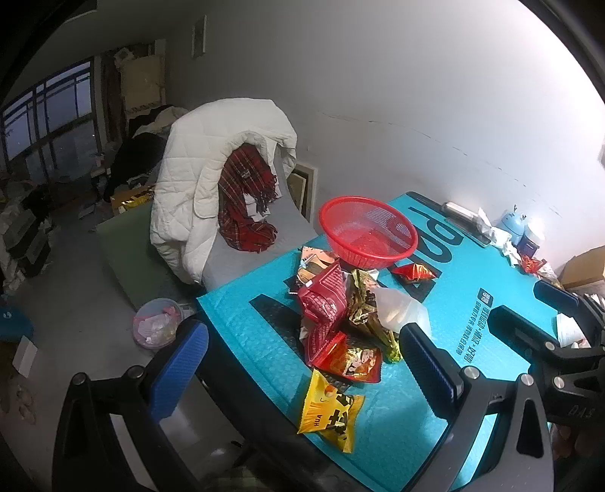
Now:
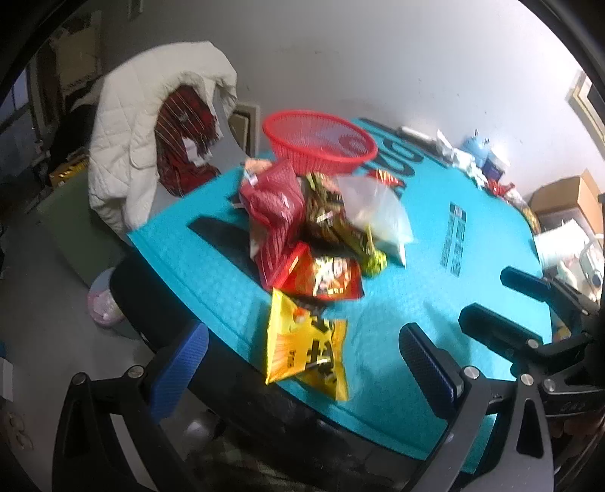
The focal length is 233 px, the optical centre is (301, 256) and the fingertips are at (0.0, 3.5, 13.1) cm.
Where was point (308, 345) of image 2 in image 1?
[331, 413]
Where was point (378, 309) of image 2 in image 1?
[392, 389]
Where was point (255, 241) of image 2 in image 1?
[305, 328]
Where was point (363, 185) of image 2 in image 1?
[393, 295]
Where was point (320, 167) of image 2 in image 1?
[364, 263]
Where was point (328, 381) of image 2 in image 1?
[340, 438]
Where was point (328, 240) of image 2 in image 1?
[362, 330]
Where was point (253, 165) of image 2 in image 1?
[309, 255]
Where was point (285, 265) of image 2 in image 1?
[325, 347]
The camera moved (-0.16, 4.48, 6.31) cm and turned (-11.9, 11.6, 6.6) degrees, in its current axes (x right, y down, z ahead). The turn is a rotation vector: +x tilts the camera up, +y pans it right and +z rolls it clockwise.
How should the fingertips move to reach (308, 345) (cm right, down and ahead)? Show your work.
Same point in image 1: (331, 413)
Lens distortion: too large to triangulate
Estimated depth: about 14.5 cm
Right of the camera: about 0.4 cm
Down from the camera: about 5.9 cm
Offset = (right, down, depth) - fingertips = (0.4, 5.9, 14.5) - (0.0, 3.5, 13.1) = (0.4, 2.4, 1.4) cm
Between the fingers? no
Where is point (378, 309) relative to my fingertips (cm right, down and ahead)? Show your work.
Same point in image 1: (392, 389)
Lens distortion: too large to triangulate
Estimated depth: about 20.9 cm
Right of the camera: about 7.3 cm
Down from the camera: about 5.1 cm
Offset = (right, down, depth) - fingertips = (7.3, 5.1, 20.9) - (0.0, 3.5, 13.1) = (7.3, 1.6, 7.8) cm
Between the fingers? no
